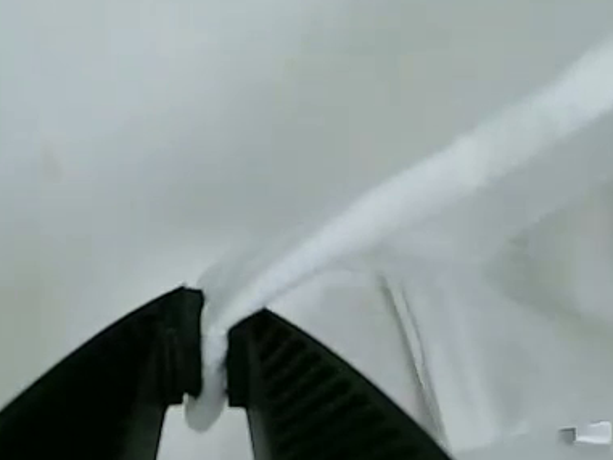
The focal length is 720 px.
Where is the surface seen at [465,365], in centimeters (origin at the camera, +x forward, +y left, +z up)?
(22.1, -4.7, -4.0)

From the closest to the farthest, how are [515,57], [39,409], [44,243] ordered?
[39,409] < [515,57] < [44,243]

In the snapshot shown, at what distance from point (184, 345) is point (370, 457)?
34 millimetres

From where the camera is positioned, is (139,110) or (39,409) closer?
(39,409)

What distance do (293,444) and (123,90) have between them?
1.114ft

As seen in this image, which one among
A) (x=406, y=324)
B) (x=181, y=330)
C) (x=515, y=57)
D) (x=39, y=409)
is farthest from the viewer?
(x=515, y=57)

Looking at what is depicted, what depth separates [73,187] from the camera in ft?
1.281

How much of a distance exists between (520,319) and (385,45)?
0.548ft

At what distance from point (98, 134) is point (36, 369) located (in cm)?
13.2

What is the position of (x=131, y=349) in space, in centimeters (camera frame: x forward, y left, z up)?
(9.0, 2.2, -1.5)

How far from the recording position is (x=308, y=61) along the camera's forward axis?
13.89 inches

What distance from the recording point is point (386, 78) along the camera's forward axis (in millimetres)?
340

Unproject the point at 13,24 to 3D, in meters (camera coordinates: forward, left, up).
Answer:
(0.416, 0.173, 0.122)

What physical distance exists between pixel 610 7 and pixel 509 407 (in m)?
0.184

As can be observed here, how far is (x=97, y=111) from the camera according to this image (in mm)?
391

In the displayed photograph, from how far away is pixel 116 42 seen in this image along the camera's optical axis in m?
0.390

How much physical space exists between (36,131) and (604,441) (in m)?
0.319

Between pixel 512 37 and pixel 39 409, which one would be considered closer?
pixel 39 409

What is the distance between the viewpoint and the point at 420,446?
74 mm

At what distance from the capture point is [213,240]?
0.359m

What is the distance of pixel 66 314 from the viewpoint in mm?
383

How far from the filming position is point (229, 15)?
0.369 meters
